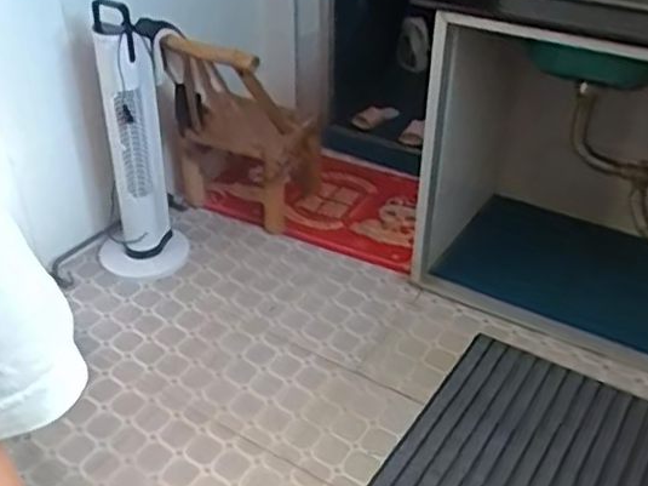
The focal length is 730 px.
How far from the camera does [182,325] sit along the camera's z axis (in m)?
1.802

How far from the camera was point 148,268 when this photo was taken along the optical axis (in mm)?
1926

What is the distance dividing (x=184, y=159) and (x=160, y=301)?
433 millimetres

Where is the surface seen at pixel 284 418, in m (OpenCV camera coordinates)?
(-0.089, 0.389, 1.603)

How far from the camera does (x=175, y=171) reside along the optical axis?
204.1cm

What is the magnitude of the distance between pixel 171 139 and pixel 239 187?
10.79 inches

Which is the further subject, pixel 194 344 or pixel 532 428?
pixel 194 344

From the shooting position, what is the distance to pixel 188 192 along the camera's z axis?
2.148m

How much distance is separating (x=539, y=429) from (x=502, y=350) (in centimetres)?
23.8

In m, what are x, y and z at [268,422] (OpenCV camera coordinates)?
(-0.123, 0.394, 1.588)

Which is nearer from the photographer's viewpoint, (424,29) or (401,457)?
(401,457)

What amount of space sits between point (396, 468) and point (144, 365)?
2.063 ft

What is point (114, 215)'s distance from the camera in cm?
186.9

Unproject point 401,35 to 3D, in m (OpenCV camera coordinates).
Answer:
(0.295, -0.790, 2.796)

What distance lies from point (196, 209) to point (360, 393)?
80.6 centimetres

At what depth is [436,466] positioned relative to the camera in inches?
58.63

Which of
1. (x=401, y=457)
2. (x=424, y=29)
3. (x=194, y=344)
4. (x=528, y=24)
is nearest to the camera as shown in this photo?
(x=528, y=24)

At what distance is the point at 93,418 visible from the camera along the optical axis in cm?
155.3

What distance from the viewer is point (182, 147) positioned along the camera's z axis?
6.583ft

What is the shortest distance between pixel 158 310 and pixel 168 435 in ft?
1.274

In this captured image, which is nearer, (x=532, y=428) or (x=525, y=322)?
(x=532, y=428)

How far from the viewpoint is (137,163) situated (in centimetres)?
178.6

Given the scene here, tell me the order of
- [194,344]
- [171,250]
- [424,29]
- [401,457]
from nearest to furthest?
[401,457] → [194,344] → [171,250] → [424,29]
